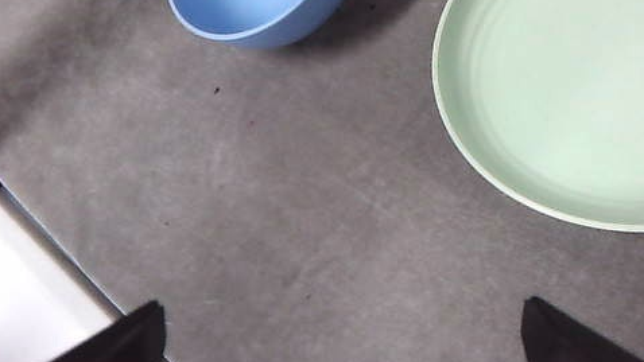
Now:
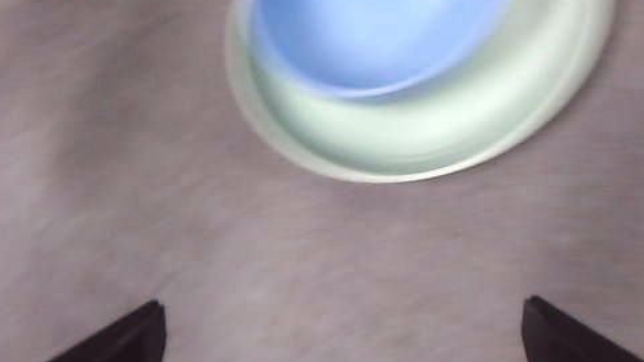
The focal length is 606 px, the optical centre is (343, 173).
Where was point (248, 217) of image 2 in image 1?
[415, 221]
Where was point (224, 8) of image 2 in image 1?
[432, 6]
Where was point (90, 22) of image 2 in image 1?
out of view
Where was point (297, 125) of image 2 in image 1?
[483, 140]
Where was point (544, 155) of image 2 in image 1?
out of view
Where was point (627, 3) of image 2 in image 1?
out of view
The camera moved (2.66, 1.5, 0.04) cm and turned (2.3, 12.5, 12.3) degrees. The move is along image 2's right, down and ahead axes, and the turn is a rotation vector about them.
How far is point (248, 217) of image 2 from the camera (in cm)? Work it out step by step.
In image 1: (415, 221)
Lens distortion: small
Without the rotation = (415, 221) rotated by (-2.3, -12.5, -12.3) degrees = (294, 243)
Parallax in x = 294 − 248 = 46 px
Pixels from centre = 294 − 343 = -49 px
Depth = (focal length × move right − pixels from centre × move ahead) ÷ parallax = (606 × 2.66 − (-49) × 0.04) ÷ 46 = (1611.96 − (-1.96)) ÷ 46 = 1613.92 ÷ 46 = 35.1 cm
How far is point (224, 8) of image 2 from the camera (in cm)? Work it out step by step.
In image 1: (432, 6)
Lens distortion: small
Without the rotation = (432, 6) rotated by (-2.3, -12.5, -12.3) degrees = (265, 31)
Parallax in x = 265 − 224 = 41 px
Pixels from centre = 265 − 343 = -78 px
Depth = (focal length × move right − pixels from centre × move ahead) ÷ parallax = (606 × 2.66 − (-78) × 0.04) ÷ 41 = (1611.96 − (-3.12)) ÷ 41 = 1615.08 ÷ 41 = 39.4 cm
